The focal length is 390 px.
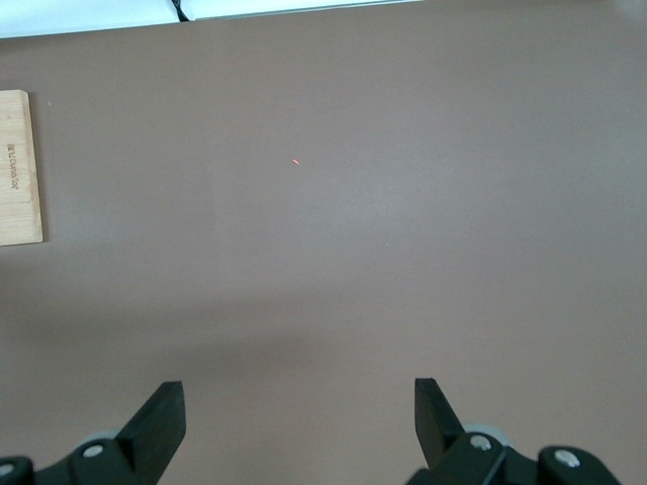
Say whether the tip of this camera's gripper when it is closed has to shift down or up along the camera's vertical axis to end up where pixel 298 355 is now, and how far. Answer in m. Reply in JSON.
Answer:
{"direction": "down", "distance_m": 0.118}

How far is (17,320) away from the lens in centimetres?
62.0

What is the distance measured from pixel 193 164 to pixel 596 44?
671 mm

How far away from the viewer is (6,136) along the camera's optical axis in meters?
0.60

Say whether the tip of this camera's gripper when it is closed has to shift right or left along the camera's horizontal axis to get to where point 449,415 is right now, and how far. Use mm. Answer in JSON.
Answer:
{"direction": "right", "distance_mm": 49}

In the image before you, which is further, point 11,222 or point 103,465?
point 11,222

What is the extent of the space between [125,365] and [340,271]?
0.38 metres

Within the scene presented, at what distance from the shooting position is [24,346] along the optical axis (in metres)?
0.62

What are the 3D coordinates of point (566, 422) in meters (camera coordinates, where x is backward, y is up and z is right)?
(-0.632, -0.292, 0.393)

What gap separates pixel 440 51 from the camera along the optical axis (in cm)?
61.8

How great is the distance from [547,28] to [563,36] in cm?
2.9

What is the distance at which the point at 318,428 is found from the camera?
24.75 inches

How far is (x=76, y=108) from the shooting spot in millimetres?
614

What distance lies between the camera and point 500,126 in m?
0.62

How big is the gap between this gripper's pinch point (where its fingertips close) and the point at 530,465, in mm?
90

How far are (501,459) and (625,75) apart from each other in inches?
29.65

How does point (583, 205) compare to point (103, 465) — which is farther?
point (583, 205)

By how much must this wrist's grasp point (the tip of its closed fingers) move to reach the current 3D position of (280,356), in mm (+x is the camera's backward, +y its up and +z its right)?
(-462, -120, -62)

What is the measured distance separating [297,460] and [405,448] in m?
0.18

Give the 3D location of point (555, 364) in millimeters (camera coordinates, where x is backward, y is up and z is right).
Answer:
(-630, -195, 373)

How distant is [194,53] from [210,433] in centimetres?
61.0

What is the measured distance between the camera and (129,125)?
0.62 m

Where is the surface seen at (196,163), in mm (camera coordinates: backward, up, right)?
(-618, 128, -205)

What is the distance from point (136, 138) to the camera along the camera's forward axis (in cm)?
61.6

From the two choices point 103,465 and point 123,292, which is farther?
point 123,292
